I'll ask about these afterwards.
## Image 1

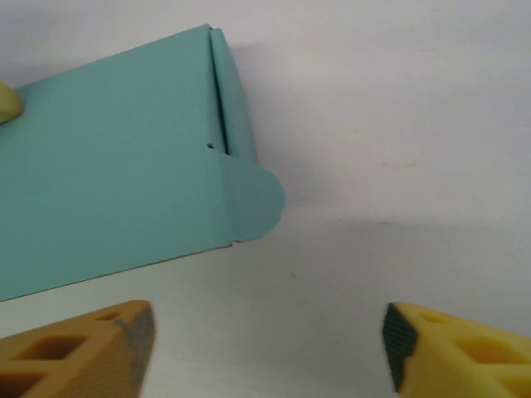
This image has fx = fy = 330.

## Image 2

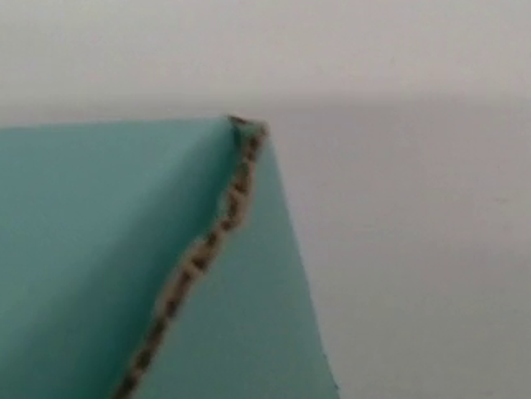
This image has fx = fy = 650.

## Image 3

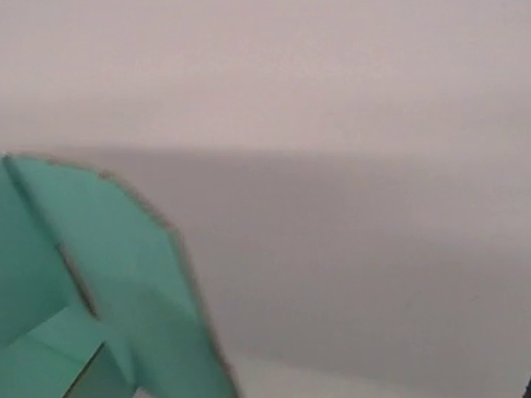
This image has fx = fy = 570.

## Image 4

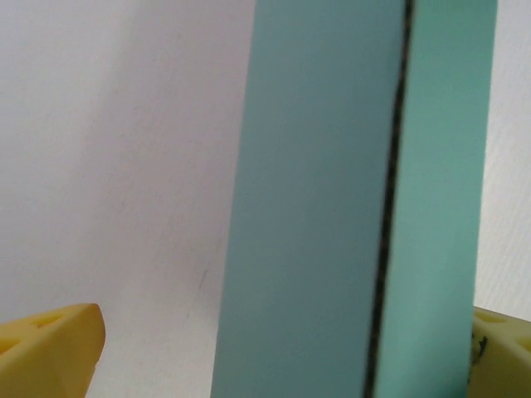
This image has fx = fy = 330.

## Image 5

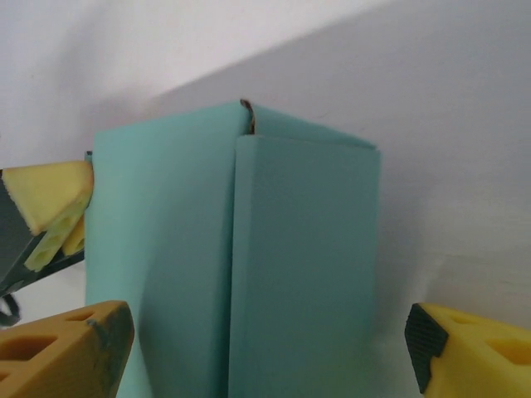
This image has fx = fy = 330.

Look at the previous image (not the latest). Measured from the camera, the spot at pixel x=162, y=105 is 6.5 in away.
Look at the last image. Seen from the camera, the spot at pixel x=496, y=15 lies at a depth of 3.4 in.
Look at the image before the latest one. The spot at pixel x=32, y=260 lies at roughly 6.3 in from the camera.
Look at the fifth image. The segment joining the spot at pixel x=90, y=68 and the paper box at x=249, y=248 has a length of 10.5 in.
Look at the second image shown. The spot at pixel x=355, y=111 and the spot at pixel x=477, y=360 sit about 3.2 in from each other.
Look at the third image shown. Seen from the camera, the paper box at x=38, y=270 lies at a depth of 7.1 in.
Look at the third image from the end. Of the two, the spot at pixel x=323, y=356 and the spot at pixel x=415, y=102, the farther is the spot at pixel x=415, y=102.
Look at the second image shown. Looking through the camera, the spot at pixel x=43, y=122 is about 9.0 in away.
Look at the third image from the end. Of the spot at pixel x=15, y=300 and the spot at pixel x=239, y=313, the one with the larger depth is the spot at pixel x=239, y=313.
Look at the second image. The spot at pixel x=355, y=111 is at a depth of 7.6 in.
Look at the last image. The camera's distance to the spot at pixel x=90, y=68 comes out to 10.3 in.
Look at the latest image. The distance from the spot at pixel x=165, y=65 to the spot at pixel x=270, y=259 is 6.4 in.
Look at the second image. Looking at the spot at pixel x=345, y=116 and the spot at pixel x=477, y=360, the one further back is the spot at pixel x=345, y=116.
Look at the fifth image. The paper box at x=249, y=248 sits 2.7 in from the camera.
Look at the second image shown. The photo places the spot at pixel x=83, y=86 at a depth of 9.1 in.
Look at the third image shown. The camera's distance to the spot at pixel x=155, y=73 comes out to 16.1 in.
